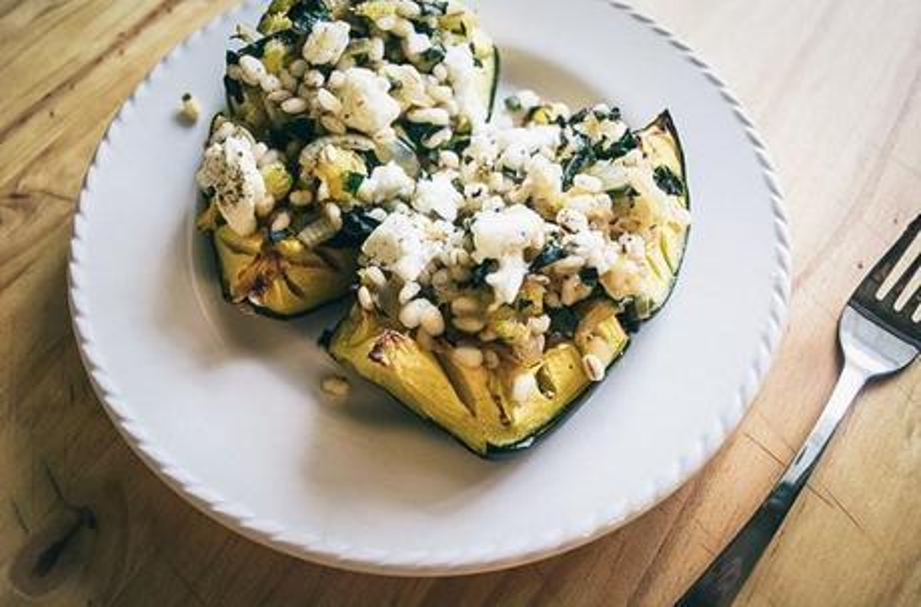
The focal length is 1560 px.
Input: Quick check: width of the crumbled goat cheese at pixel column 235, row 181 (centimetres)?
Output: 2.2 centimetres.
Input: real length of the crumbled goat cheese at pixel column 235, row 181?
[A] 7.5 centimetres
[B] 16.2 centimetres
[C] 3.5 centimetres
Output: C
Input: Depth to the roasted acorn squash at pixel column 477, row 387, please.
[A] 24.9 centimetres
[B] 232.2 centimetres
[C] 52.4 centimetres
[D] 110.3 centimetres
Output: C
